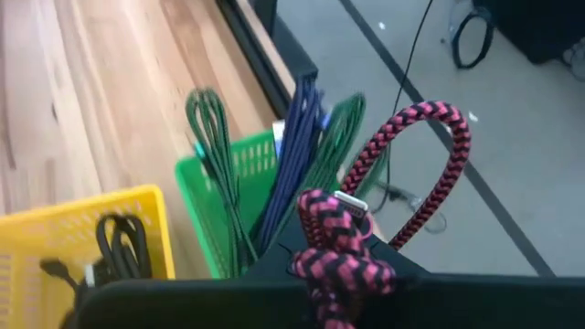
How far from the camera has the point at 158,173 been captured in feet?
0.912

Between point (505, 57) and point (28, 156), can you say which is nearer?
point (28, 156)

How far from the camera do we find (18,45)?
1.019ft

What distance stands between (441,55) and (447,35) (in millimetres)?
189

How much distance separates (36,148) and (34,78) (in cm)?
8.3

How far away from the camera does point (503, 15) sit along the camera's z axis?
5.770 feet

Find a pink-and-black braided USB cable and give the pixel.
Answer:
[340, 247]

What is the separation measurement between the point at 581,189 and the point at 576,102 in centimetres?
56.7

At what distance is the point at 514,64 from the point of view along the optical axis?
171.6 centimetres

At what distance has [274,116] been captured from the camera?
0.326 m

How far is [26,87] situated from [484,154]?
1.642 m

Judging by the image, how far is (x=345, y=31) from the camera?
5.396ft

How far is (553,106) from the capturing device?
1.623 m

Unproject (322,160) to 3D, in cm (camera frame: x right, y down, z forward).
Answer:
(2.5, -0.5, 22.9)

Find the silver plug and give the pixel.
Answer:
(354, 203)

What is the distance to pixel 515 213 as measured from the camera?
4.289ft

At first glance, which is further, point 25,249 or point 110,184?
point 110,184

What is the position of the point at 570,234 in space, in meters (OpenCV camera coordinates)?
(1.253, 0.304, 1.311)

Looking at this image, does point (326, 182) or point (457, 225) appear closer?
point (326, 182)

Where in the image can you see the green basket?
(202, 206)
